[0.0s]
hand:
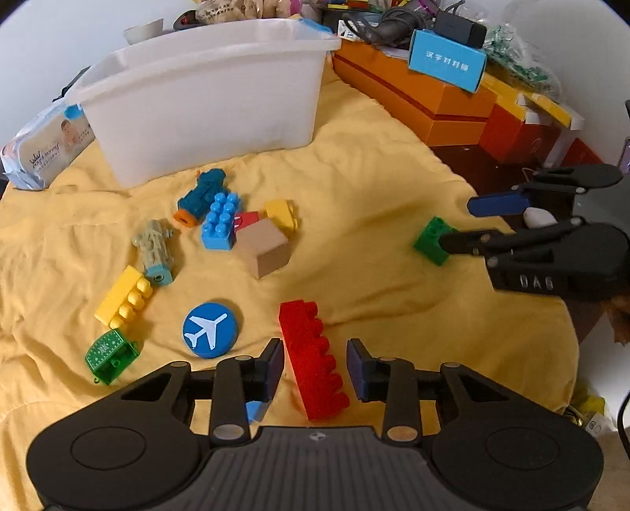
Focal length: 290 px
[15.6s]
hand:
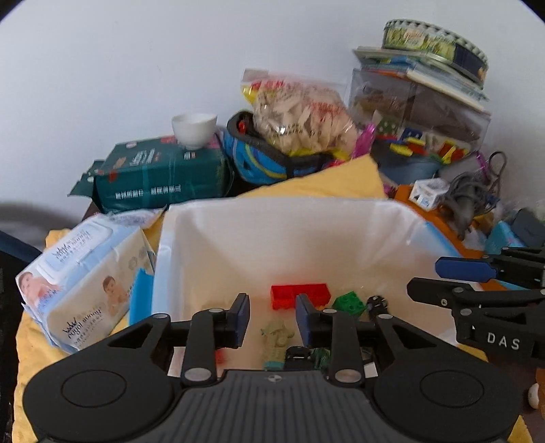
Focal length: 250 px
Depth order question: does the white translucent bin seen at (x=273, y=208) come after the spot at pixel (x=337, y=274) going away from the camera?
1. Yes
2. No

2

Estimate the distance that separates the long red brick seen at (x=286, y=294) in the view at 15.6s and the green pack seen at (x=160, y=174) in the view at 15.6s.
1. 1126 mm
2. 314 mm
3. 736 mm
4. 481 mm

2

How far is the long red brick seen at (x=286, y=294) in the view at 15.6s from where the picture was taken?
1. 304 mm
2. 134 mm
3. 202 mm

1

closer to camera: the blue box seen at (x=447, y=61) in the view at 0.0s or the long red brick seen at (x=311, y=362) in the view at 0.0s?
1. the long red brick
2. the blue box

1

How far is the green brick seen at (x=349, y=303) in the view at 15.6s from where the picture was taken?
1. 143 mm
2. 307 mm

2

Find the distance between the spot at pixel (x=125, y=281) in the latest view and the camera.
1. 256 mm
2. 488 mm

1

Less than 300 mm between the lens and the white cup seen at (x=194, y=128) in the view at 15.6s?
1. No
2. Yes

1

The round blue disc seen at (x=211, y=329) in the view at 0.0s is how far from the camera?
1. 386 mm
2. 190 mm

2

